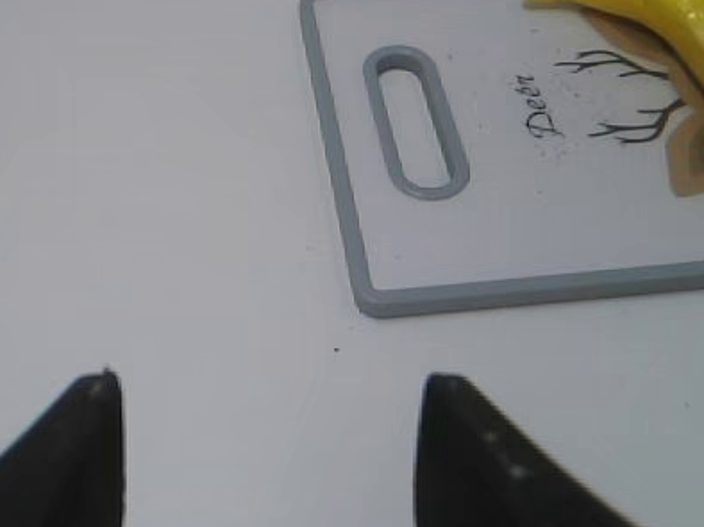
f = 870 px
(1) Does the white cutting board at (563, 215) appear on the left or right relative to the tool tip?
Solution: Right
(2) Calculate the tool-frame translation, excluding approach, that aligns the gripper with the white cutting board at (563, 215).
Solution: Right: 14.3 cm and down: 7.6 cm
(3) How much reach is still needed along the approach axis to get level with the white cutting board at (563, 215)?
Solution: Approx. 28.8 cm
